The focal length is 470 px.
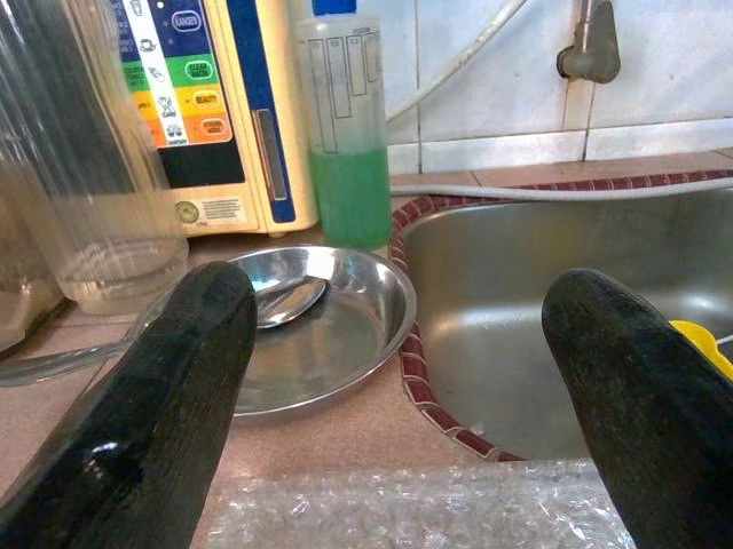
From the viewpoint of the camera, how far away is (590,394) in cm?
8.3

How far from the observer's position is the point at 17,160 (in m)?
0.27

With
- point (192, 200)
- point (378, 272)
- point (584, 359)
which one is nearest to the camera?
point (584, 359)

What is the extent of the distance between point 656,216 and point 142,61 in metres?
0.48

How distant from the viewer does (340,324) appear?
0.30 m

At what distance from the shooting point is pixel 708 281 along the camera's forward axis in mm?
496

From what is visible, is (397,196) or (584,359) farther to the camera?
(397,196)

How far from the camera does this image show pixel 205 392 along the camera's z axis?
73mm

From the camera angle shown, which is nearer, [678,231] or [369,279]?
[369,279]

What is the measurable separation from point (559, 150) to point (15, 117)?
502 millimetres

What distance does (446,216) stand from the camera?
1.520ft

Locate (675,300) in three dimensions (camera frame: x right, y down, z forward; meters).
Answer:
(0.337, 0.025, 0.507)

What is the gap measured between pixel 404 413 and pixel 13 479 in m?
0.19

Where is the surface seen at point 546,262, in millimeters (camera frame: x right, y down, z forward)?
(189, -16, 494)

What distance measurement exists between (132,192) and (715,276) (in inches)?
22.27

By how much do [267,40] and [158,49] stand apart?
7.4 cm

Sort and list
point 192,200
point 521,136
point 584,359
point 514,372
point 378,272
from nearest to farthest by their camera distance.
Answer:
point 584,359, point 378,272, point 192,200, point 514,372, point 521,136

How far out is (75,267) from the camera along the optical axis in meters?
0.31

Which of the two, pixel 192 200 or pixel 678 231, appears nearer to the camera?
pixel 192 200

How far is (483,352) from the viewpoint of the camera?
484 millimetres

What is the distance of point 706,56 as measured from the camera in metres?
0.48

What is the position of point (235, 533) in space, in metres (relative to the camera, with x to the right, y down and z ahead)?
(-0.050, 0.094, 0.168)

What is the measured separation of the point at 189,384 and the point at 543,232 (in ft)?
1.52
